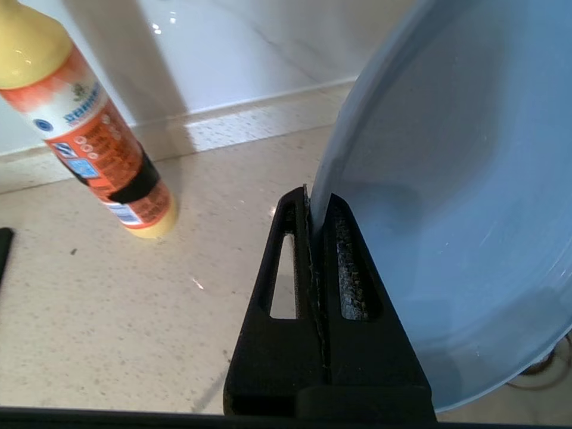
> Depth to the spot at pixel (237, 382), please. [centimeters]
7.1 cm
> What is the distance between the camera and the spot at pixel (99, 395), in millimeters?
311 mm
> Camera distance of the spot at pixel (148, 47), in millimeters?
345 mm
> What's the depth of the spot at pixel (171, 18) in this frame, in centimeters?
32.6 cm
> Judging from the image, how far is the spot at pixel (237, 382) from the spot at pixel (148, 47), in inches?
13.7 in
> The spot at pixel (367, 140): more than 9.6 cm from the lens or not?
yes
